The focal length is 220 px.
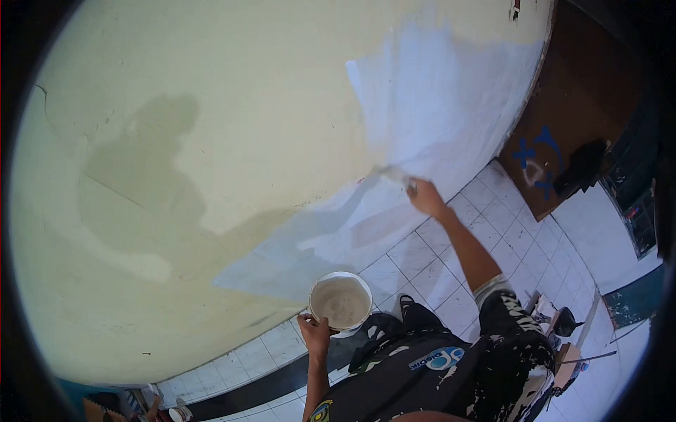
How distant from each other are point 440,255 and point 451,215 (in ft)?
4.025

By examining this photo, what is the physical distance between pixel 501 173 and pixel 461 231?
211.4 cm

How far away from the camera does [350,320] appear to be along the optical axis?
27.26 inches

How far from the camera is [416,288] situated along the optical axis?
145.7 cm

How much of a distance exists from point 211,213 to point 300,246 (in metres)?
0.366

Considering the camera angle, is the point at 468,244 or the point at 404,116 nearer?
the point at 468,244

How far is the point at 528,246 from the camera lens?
1.440 metres

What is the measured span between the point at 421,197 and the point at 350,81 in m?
0.314

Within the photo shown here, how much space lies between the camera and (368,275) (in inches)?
62.32

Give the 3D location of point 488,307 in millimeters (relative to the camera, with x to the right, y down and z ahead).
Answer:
(265, 177, 297)

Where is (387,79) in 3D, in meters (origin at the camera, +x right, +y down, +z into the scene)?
(0.096, -0.281, 0.397)

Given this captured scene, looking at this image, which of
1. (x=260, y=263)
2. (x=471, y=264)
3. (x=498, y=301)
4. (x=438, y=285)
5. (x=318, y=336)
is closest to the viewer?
(x=498, y=301)

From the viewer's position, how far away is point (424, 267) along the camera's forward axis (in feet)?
4.970

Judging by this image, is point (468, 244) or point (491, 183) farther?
point (491, 183)

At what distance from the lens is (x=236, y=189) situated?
1.218ft

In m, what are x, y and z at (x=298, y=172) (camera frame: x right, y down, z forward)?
(-0.095, -0.081, 0.450)

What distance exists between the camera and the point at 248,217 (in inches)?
17.90

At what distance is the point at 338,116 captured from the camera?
0.399 metres

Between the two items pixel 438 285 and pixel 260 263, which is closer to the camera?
pixel 260 263

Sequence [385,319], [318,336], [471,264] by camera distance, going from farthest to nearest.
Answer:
[385,319]
[318,336]
[471,264]

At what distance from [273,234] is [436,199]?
432mm

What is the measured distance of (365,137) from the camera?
49.9 cm

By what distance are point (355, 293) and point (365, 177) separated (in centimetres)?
42.4
